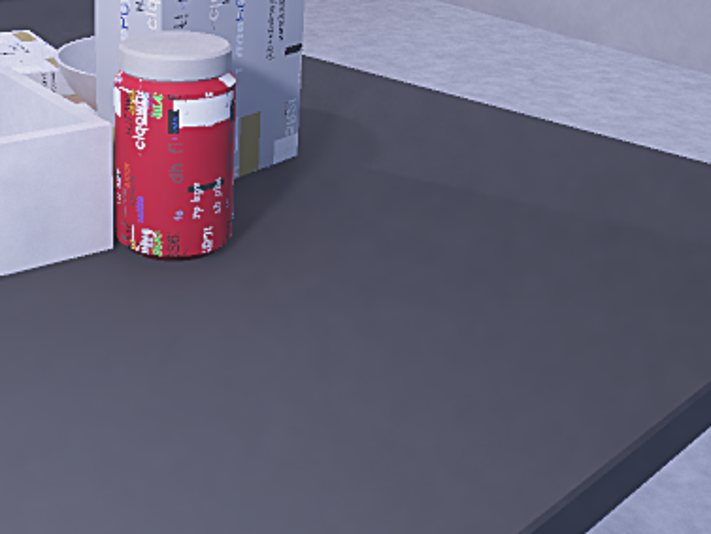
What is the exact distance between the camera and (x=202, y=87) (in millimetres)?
543

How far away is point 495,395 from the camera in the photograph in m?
0.49

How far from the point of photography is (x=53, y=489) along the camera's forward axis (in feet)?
1.30

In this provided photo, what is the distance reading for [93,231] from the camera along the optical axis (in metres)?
0.58

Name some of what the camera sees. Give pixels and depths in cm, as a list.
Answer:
- jar (174, 144): 54.8 cm
